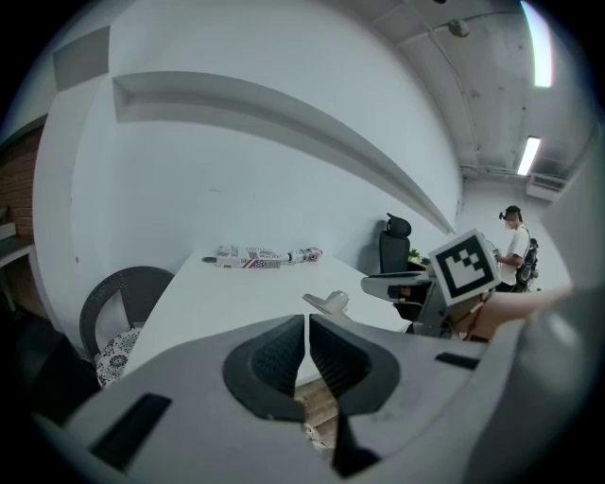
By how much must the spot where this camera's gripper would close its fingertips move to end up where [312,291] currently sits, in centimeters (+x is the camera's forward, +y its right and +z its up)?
(35.5, 2.1, -11.5)

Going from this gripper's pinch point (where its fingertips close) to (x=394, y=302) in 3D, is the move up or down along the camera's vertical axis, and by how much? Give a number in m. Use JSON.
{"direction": "down", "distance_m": 0.035}

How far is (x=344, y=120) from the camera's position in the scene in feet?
1.88

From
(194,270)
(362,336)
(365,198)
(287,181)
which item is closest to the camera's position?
(362,336)

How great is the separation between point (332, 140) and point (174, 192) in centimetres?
86.8

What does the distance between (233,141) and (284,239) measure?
1.775 feet

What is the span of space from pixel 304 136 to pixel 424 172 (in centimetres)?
131.4

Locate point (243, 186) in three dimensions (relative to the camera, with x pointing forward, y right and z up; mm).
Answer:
(601, -277, 254)

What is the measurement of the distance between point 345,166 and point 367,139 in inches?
8.41

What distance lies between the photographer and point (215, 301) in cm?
31.0

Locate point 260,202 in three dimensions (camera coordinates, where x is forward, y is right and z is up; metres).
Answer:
(0.657, -0.209, 0.189)

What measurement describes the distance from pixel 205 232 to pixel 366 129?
998 millimetres

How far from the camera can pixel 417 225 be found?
1529 mm

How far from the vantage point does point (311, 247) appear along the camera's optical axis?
0.85 meters

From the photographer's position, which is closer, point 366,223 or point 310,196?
point 310,196

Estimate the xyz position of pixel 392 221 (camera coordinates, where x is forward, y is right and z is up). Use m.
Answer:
(0.982, 0.679, 0.155)

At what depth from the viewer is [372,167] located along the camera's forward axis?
0.94m

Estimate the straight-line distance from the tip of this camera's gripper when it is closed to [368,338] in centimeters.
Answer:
5.3

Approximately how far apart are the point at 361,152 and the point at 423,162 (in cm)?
88.9

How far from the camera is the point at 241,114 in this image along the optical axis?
0.50 m

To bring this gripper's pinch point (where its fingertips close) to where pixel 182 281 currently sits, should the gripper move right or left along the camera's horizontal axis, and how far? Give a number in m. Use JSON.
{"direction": "left", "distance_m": 0.367}

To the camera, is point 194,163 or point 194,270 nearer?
point 194,270

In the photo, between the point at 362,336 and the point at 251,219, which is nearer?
the point at 362,336

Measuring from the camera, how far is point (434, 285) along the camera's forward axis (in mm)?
129

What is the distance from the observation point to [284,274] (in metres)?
0.55

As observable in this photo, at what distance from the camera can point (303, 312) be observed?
0.35 meters

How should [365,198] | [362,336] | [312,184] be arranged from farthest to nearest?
1. [365,198]
2. [312,184]
3. [362,336]
